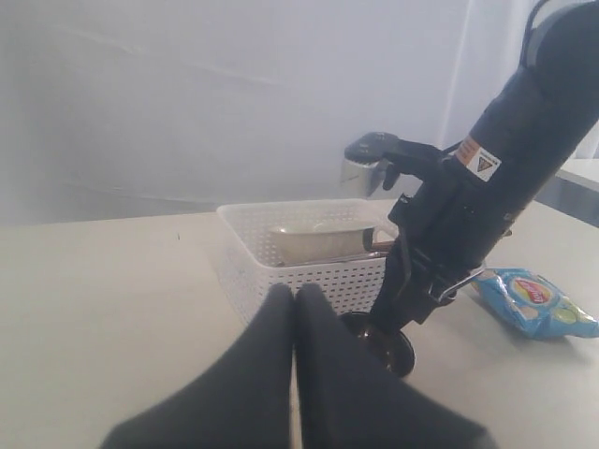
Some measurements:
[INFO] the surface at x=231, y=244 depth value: 0.50 m
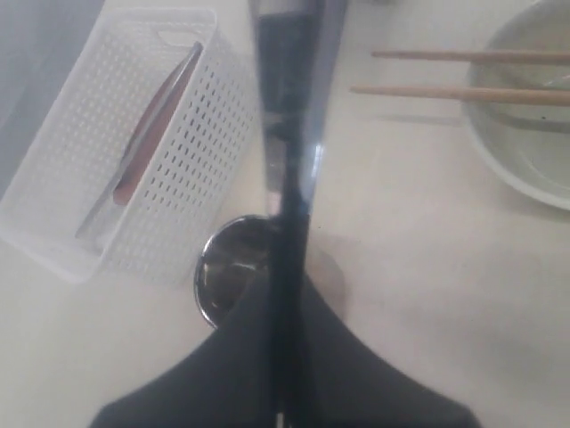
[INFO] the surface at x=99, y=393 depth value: 0.37 m
